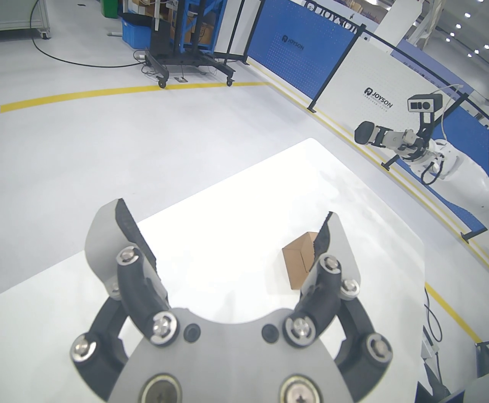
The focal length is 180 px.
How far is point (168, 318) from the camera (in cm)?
6.1
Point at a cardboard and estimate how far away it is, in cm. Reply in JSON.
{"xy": [299, 252], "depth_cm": 33.8}
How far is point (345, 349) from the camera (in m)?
0.07
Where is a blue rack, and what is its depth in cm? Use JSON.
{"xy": [211, 6], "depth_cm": 189.9}
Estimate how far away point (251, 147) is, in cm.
169.8
